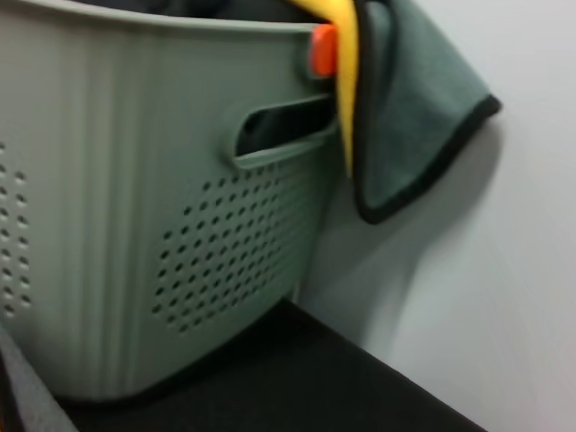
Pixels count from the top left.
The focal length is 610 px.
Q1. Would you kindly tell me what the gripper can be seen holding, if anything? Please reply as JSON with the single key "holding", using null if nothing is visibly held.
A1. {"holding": null}

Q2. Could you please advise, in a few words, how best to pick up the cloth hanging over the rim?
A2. Pinch a hanging corner and lift gently

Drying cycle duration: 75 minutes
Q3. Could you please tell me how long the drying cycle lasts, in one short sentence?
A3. The drying cycle lasts 75 minutes.

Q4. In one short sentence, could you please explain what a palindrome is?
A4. A palindrome is a word or phrase that reads the same forwards and backwards.

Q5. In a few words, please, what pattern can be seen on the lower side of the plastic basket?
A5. Rows of small round holes

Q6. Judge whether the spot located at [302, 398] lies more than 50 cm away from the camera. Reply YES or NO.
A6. NO

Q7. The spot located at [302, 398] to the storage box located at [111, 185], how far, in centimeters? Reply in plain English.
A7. Straight-line distance, the spot located at [302, 398] to the storage box located at [111, 185]: 16.8 cm.

